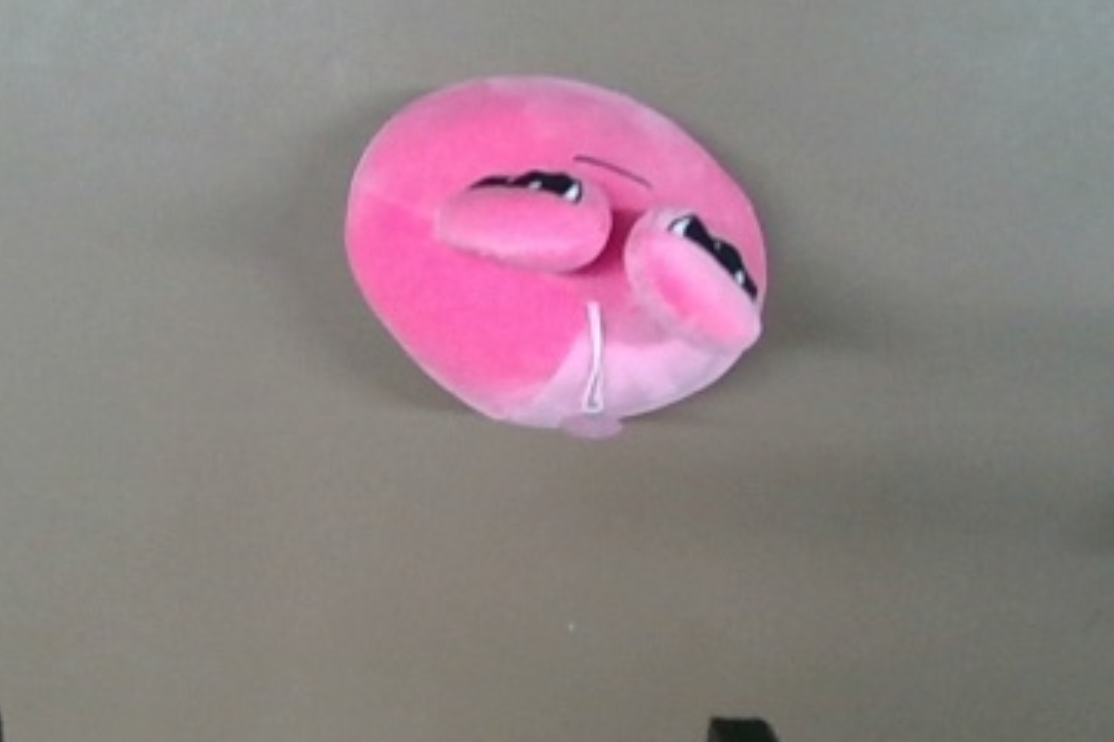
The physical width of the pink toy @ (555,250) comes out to 17.1 centimeters.
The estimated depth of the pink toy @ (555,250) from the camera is 40.8 centimeters.
